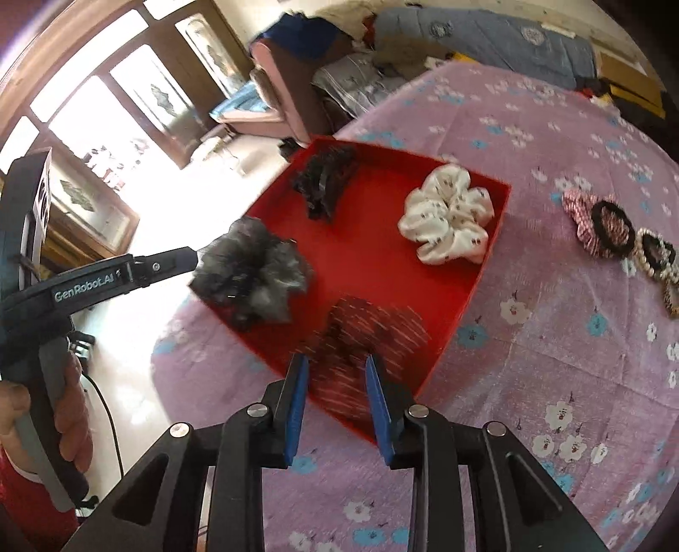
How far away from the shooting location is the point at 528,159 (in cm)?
22.2

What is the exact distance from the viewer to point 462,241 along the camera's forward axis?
0.176m

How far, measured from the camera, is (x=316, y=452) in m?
0.172

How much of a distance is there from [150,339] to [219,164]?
5.923ft

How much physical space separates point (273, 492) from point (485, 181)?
32.3 cm

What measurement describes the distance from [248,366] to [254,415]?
160 millimetres

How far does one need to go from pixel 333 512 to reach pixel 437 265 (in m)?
0.213

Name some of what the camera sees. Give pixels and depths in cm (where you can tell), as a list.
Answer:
- pink-and-black hair tie (603, 223)
- red dotted scrunchie (365, 336): 16.0 cm
- grey scrunchie (251, 276): 21.1 cm
- purple flowered cloth (552, 361): 14.2 cm
- dark hair clip (325, 181): 23.7 cm
- white scrunchie (448, 215): 19.3 cm

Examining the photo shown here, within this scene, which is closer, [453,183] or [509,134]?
[453,183]

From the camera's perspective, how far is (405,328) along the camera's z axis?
6.47 inches

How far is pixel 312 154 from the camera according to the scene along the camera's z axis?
289 mm

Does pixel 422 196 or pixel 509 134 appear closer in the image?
pixel 422 196

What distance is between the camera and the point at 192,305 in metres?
0.276

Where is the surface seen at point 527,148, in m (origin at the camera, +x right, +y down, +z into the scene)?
(0.248, -0.186, 0.228)

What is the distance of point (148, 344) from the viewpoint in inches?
56.97

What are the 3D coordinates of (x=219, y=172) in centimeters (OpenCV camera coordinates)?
(-111.0, -115.1, 212.9)

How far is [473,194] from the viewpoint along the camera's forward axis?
0.189 meters

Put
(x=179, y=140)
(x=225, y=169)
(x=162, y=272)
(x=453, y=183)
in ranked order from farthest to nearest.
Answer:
(x=179, y=140) → (x=225, y=169) → (x=453, y=183) → (x=162, y=272)
